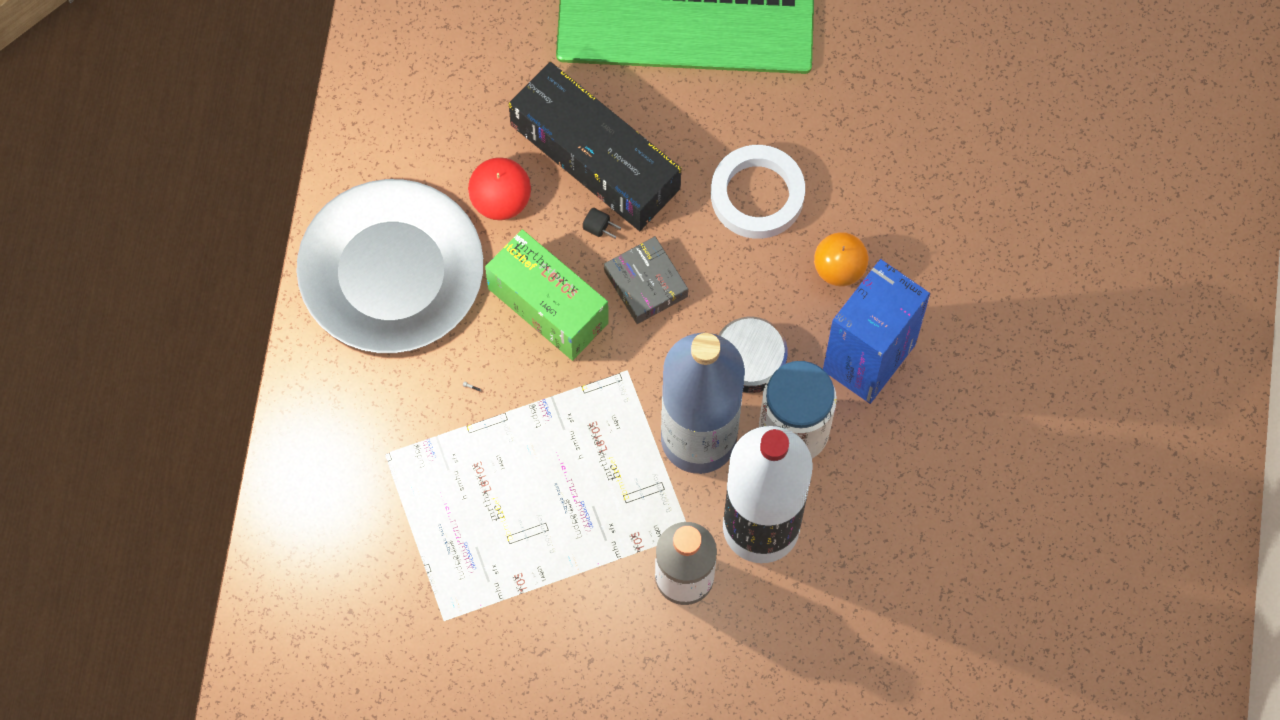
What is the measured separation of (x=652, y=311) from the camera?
3275mm

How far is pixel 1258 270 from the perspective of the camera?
10.869 feet

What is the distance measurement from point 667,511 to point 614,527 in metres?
0.063

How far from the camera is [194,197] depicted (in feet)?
13.946

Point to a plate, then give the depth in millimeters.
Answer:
(389, 265), 3306 millimeters

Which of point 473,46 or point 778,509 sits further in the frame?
point 473,46

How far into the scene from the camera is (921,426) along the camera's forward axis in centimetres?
324.7

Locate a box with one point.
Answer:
(875, 331)

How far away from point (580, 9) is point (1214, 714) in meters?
1.122

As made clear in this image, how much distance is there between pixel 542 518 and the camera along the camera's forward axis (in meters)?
3.208

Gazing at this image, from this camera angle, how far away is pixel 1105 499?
10.559 ft

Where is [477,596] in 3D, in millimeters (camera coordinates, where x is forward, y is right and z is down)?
(3177, -184, 267)

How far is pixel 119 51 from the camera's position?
170.53 inches

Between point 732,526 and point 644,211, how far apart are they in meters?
0.406

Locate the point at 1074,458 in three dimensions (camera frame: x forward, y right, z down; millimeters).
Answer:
(3235, 500, 113)

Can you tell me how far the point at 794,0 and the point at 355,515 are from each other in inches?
32.52

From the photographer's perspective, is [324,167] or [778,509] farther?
[324,167]

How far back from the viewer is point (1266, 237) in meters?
3.327
